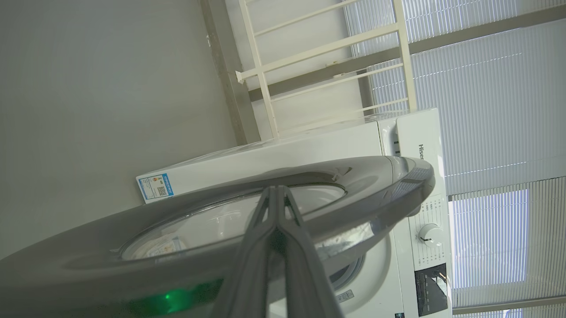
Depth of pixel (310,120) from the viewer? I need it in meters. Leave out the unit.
1.179
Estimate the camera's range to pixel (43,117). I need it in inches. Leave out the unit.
16.7
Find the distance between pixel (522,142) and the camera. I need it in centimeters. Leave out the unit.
106.0
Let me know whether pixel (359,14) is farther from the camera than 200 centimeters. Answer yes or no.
No
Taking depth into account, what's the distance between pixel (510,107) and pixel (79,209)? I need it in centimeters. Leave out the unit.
174.1
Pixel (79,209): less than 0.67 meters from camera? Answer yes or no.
Yes
